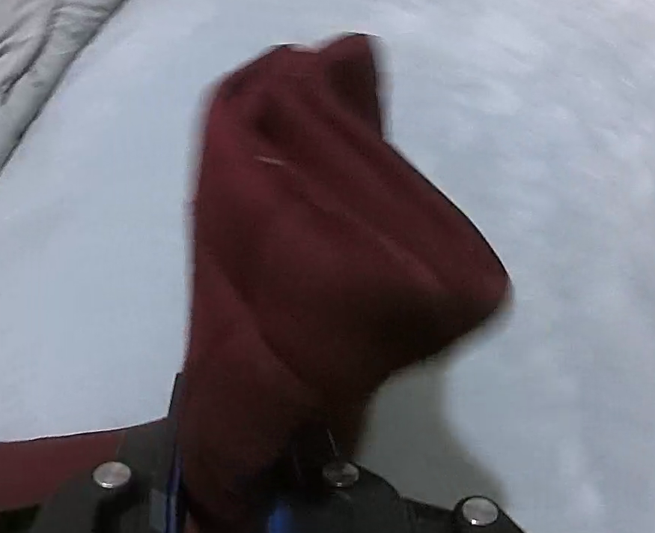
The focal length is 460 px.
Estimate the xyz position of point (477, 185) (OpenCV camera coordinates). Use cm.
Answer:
(9.8, -5.1, 28.4)

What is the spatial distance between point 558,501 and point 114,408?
302 millimetres

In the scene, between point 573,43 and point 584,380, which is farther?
point 573,43

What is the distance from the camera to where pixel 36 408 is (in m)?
0.350

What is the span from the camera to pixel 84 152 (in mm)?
631

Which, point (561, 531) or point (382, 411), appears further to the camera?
point (382, 411)

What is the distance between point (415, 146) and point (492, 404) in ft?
0.625

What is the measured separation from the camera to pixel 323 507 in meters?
0.075

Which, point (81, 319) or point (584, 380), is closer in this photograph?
point (584, 380)

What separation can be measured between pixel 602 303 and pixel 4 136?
3.549 feet

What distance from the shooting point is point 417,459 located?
213 mm

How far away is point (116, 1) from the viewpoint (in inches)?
40.56

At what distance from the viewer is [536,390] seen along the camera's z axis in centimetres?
20.7

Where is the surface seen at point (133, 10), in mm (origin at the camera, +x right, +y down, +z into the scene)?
(-458, -664, 974)

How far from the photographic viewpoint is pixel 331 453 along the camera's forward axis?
0.089m

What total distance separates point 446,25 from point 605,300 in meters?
0.299

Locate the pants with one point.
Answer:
(297, 250)

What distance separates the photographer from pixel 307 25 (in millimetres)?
513
